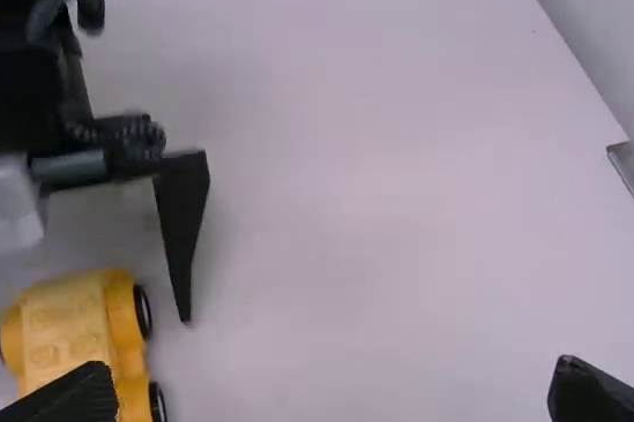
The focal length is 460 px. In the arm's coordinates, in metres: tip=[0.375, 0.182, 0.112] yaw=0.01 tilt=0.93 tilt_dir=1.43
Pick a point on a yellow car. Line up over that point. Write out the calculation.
Yellow car: pixel (76, 319)
Spot straight below the gripper: (274, 420)
Error right in the image ≈ -0.091 m
Error up in the image ≈ 0.037 m
Image right, in the arm's axes = (cos(yaw), sin(yaw)) = (cos(0.01), sin(0.01)) = (1.000, 0.010)
Image up, in the arm's axes = (-sin(yaw), cos(yaw)) = (-0.010, 1.000)
Move = error right * image right + error up * image up = -0.091 * (1.000, 0.010) + 0.037 * (-0.010, 1.000) = (-0.091, 0.036) m
New position = tip + move = (0.375, 0.182) + (-0.091, 0.036) = (0.284, 0.218) m
Distance to move = sqrt((-0.091)^2 + 0.036^2) = 0.098 m
Lined up before the move (within 0.02 m)? 0.098 >= 0.02, so no
